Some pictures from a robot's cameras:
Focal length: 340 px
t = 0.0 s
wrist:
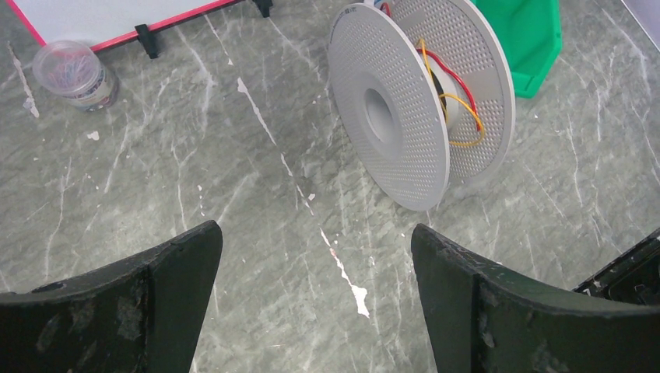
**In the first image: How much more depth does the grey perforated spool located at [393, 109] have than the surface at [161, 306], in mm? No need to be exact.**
~191mm.

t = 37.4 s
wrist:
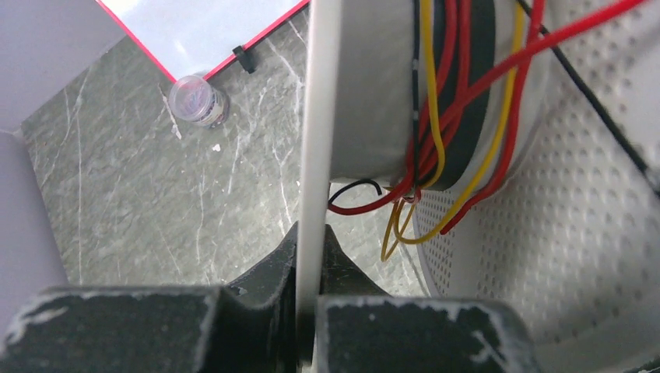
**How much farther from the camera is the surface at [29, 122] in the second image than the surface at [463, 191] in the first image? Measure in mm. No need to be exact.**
167mm.

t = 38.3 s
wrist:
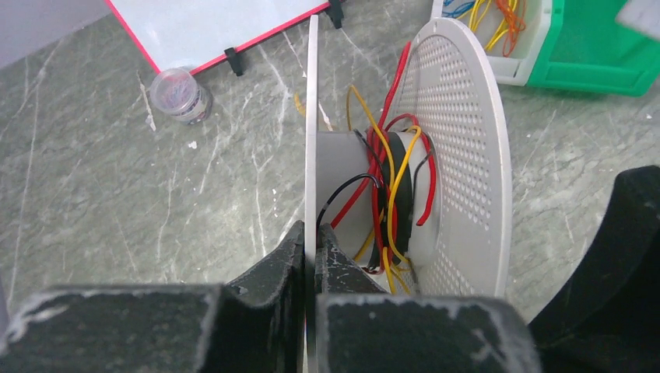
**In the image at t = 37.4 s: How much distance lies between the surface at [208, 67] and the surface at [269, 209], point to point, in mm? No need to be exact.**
~214mm.

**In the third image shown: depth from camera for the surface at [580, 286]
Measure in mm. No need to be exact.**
~113mm.

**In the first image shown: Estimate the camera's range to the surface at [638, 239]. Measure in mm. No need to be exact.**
~443mm.

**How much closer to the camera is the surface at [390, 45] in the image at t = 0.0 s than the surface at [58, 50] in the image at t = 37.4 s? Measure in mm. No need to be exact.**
284mm.

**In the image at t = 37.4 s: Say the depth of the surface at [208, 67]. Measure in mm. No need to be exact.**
~461mm.

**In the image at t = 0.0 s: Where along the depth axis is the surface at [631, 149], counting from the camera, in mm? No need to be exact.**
~474mm.

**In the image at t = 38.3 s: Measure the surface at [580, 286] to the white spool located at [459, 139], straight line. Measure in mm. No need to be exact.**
~66mm.

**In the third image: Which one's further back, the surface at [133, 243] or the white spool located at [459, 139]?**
The surface at [133, 243].

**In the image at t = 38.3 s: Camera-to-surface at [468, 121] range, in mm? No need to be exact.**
~129mm.

